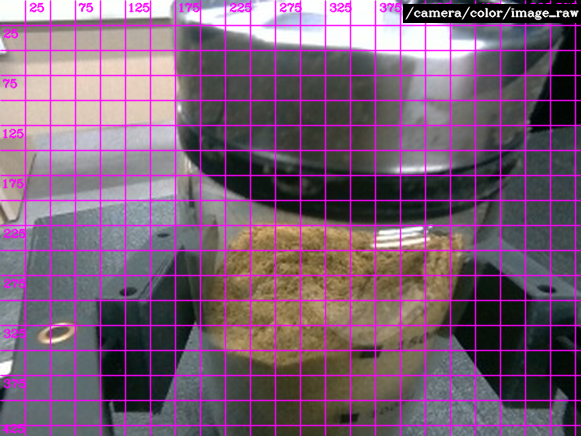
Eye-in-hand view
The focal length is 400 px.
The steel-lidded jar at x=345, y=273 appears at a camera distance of 2.6 inches.
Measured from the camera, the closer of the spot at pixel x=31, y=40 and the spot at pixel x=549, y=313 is the spot at pixel x=549, y=313.
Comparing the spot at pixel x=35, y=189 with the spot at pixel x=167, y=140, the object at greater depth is the spot at pixel x=167, y=140.
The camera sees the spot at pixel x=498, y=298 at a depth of 3.4 inches.
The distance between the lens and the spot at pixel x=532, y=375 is 3.2 inches.
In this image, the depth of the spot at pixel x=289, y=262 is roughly 2.6 inches.
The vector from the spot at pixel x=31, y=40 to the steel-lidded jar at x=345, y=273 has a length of 61.0 inches.
